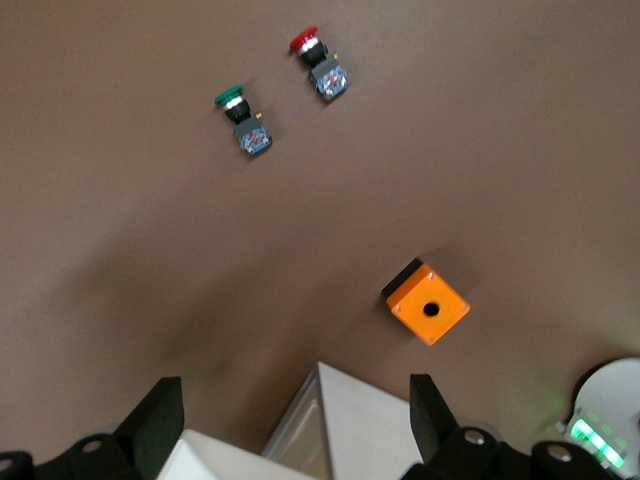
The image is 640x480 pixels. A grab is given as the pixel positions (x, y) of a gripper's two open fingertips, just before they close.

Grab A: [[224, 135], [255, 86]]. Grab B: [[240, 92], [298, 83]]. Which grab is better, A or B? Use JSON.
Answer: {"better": "A", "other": "finger_hits_object"}

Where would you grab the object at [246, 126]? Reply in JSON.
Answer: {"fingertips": [[227, 133], [267, 109]]}

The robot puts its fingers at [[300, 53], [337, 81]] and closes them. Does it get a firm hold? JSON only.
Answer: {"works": false, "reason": "too_narrow"}

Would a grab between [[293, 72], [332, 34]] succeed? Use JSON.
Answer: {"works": true}

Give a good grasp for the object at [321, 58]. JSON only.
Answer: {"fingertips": [[301, 79], [341, 50]]}

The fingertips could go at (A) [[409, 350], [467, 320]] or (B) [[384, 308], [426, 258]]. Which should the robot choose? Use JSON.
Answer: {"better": "B", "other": "slips"}

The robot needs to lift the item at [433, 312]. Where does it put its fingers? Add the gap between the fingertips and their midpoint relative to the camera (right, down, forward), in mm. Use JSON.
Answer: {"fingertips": [[402, 324], [453, 281]], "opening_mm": 90, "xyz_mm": [142, 84, 524]}

